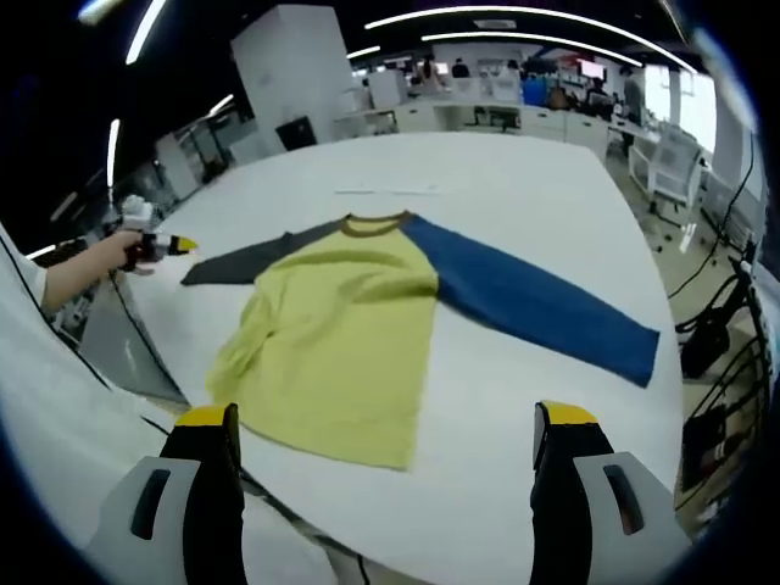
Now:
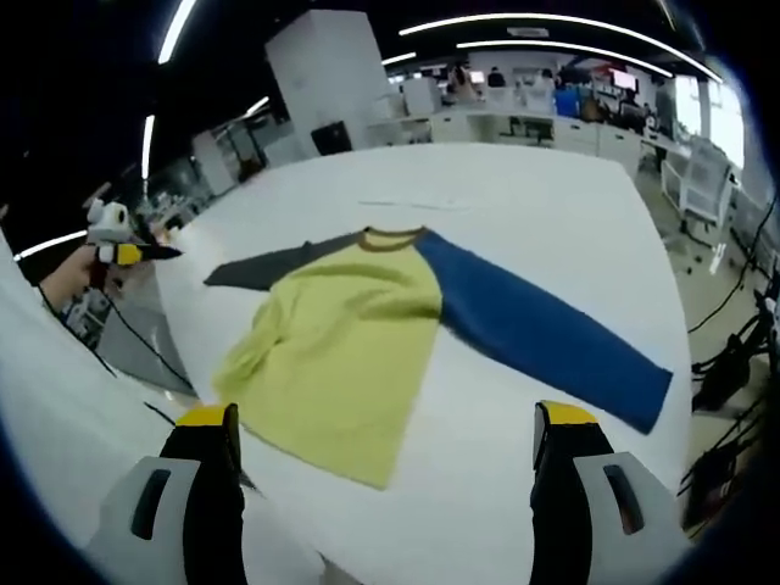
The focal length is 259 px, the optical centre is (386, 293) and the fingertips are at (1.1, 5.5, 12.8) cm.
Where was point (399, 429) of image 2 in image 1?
[411, 411]
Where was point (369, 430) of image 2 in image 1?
[380, 414]
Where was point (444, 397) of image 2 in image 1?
[453, 372]
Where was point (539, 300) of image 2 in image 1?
[530, 274]
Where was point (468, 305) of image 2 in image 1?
[464, 281]
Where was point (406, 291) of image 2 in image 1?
[399, 272]
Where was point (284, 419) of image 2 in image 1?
[288, 414]
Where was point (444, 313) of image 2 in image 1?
[441, 291]
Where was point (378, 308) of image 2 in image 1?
[372, 291]
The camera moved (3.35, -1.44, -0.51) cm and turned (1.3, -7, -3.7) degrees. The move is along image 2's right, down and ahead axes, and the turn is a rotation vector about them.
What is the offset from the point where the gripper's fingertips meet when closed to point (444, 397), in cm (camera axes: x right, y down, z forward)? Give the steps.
In image 1: (453, 372)
Lens distortion: small
Corrected for the turn = (453, 372) rotated by (-1.3, 7, 3.7) degrees = (483, 387)
Parallax in x = 483 - 444 = 39 px
Pixels from centre = 483 - 386 = 97 px
Depth = (focal length × move right - pixels from centre × move ahead) / parallax = (259 × 3.35 - 97 × (-0.51)) / 39 = (867.65 - (-49.47)) / 39 = 917.12 / 39 = 23.5 cm
Right of the camera ≈ 5.7 cm
Down from the camera ≈ 10.2 cm
From the fingertips = (right, down, depth) - fingertips = (5.7, 10.2, 23.5) - (1.1, 5.5, 12.8) = (4.6, 4.7, 10.7) cm
Would closing now pinch that exact spot? no
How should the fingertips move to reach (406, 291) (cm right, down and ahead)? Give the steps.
In image 1: (399, 272)
Lens distortion: small
Corrected for the turn = (399, 272) rotated by (-1.3, 7, 3.7) degrees = (432, 280)
Parallax in x = 432 - 406 = 26 px
Pixels from centre = 432 - 386 = 46 px
Depth = (focal length × move right - pixels from centre × move ahead) / parallax = (259 × 3.35 - 46 × (-0.51)) / 26 = (867.65 - (-23.46)) / 26 = 891.11 / 26 = 34.3 cm
Right of the camera = (x - centre x) × depth / focal length = (406 - 386) × 34.3 / 259 = 2.6 cm
Down from the camera = (y - centre y) × depth / focal length = (291 - 293) × 34.3 / 259 = -0.3 cm
From the fingertips = (right, down, depth) - fingertips = (2.6, -0.3, 34.3) - (1.1, 5.5, 12.8) = (1.5, -5.8, 21.5) cm
Would closing now pinch that exact spot? no
